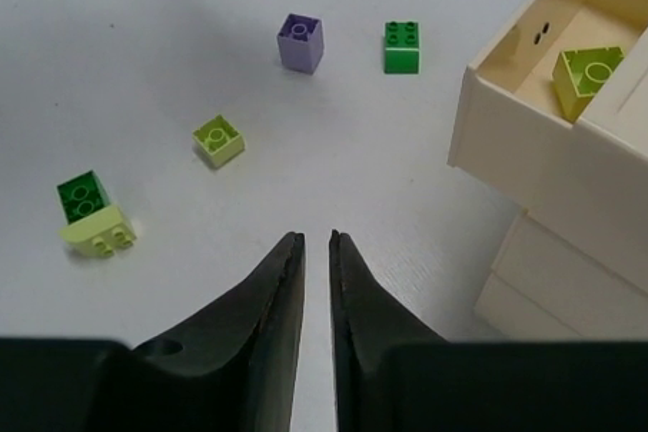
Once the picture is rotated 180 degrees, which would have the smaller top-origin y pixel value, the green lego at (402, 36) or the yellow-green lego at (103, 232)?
the yellow-green lego
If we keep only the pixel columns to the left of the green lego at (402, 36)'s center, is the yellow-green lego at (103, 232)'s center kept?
yes
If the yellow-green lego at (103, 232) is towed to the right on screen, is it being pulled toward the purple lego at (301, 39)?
yes
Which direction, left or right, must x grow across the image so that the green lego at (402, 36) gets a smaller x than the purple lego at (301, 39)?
left
